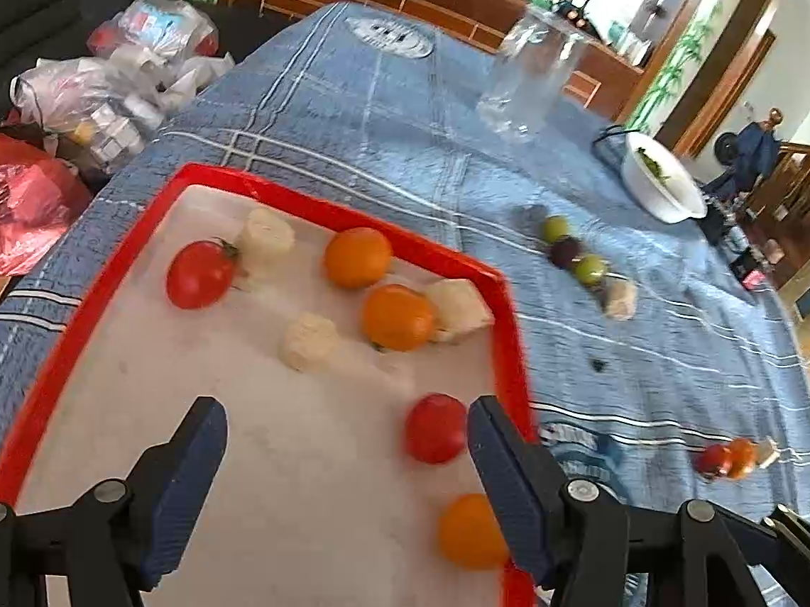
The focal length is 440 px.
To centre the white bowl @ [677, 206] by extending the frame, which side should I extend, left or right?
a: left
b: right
b

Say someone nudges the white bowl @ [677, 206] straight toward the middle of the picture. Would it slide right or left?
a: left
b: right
a

